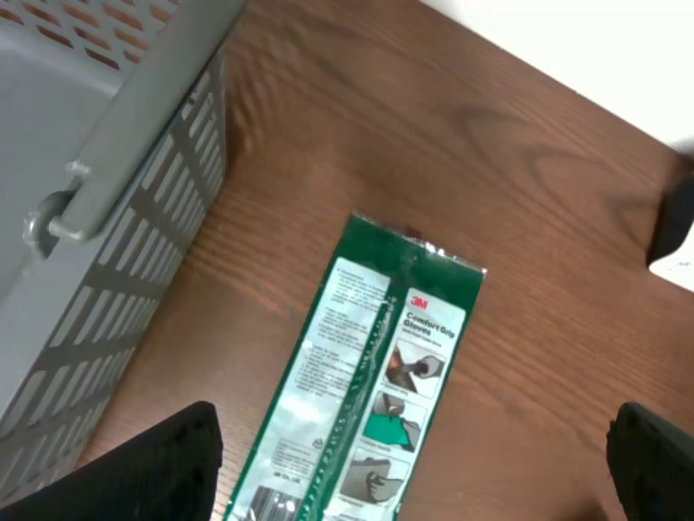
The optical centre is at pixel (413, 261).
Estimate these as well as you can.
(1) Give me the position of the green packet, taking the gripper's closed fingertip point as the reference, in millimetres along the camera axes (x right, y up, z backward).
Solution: (-55, -101, -299)
